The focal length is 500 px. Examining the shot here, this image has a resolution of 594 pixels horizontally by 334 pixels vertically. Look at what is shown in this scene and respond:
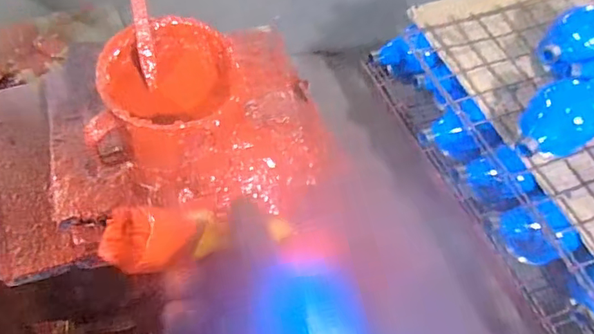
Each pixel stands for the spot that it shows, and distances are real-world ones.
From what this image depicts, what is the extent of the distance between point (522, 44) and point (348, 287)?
50.1cm

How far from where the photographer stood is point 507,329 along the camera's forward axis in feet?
2.610

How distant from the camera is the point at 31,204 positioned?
0.501 metres

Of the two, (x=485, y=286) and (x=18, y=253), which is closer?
(x=18, y=253)

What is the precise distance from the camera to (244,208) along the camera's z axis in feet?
1.630

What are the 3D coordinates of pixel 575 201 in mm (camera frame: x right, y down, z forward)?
(340, 43, 682)

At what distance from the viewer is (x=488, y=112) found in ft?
2.416

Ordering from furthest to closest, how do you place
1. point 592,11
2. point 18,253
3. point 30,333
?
1. point 592,11
2. point 30,333
3. point 18,253

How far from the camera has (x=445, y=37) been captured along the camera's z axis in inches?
31.08

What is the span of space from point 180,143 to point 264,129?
97 millimetres

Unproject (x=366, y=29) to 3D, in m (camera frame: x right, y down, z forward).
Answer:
(0.142, -0.294, 1.108)

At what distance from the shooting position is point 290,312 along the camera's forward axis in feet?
1.652

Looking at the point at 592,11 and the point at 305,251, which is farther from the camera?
the point at 592,11

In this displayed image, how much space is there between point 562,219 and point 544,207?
0.024 m

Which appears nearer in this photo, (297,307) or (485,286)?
(297,307)

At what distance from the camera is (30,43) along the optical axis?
903mm

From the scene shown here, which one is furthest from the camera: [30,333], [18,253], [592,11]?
[592,11]

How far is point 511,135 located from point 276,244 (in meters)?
0.387

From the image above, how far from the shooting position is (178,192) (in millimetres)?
488

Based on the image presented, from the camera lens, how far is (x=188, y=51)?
51.6 cm

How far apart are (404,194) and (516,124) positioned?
214 mm

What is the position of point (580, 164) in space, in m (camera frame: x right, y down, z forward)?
(0.362, -0.004, 0.716)

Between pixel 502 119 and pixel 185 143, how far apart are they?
472 mm
